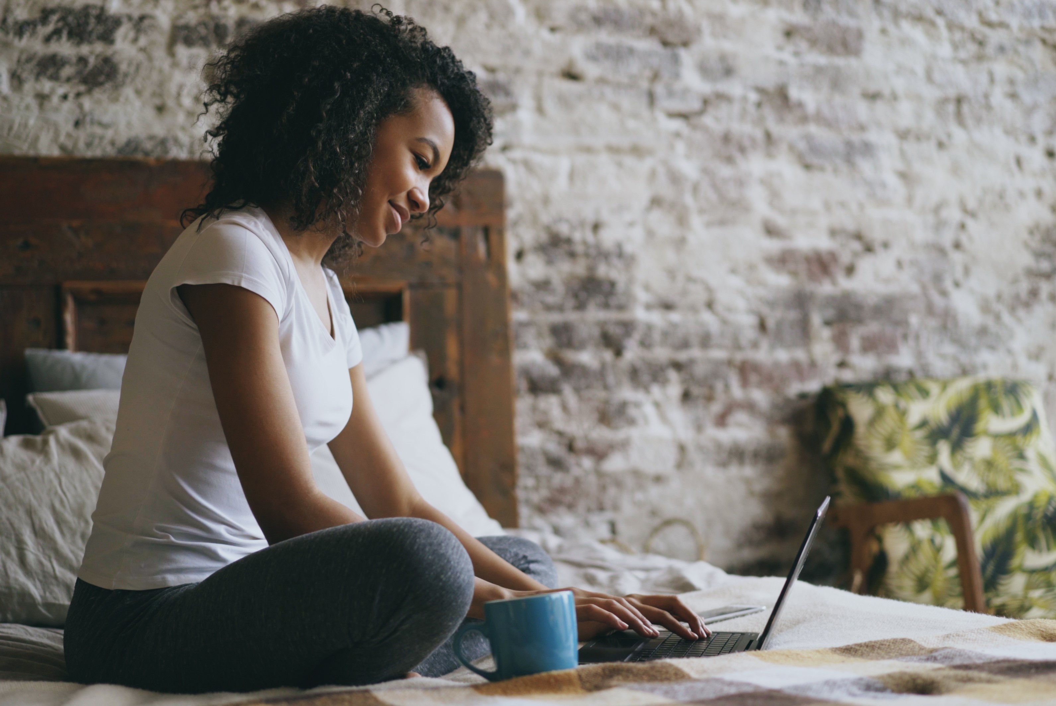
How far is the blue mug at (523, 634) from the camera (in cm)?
90.7
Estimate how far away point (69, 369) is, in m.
1.919
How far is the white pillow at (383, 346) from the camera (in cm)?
215.0
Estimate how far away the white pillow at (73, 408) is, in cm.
179.6
